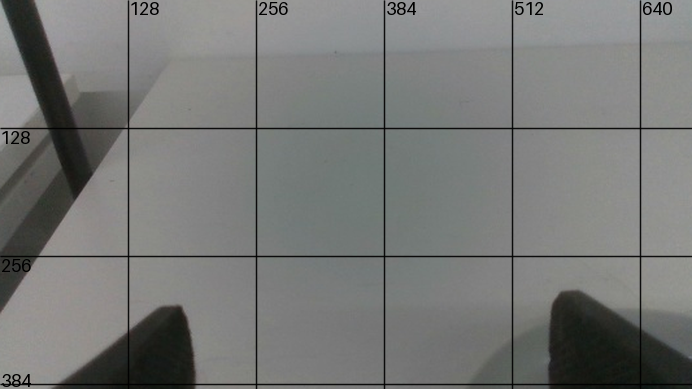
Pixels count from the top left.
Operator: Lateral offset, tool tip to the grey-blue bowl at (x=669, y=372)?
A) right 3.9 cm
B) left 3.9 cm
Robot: A) right 3.9 cm
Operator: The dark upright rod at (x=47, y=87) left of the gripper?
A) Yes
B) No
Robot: A) Yes
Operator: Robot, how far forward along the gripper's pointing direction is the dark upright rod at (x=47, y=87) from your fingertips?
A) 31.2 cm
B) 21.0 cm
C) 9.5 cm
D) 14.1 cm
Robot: A) 31.2 cm
